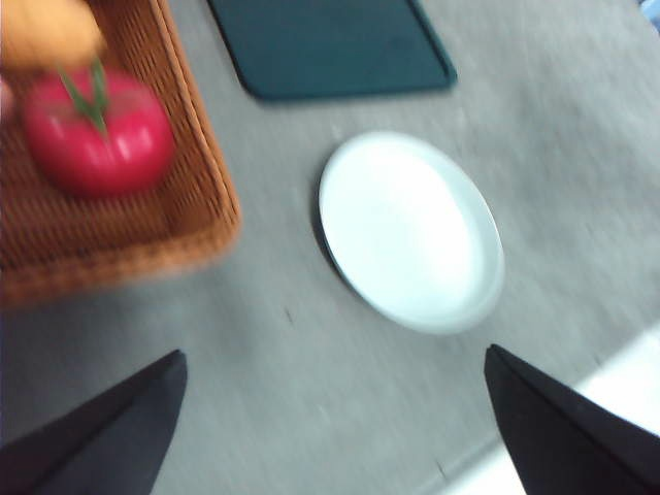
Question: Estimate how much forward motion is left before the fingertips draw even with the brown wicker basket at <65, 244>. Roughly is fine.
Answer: 7 inches

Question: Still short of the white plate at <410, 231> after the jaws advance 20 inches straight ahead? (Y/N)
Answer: N

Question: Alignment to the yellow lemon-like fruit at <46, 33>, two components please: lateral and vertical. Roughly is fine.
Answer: left 7 inches, up 4 inches

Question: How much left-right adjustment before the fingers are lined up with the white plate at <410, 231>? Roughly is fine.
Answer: right 3 inches

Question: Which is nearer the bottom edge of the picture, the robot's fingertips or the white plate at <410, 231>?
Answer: the robot's fingertips

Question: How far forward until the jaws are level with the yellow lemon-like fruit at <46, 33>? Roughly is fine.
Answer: 9 inches

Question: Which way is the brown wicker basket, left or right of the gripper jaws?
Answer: left

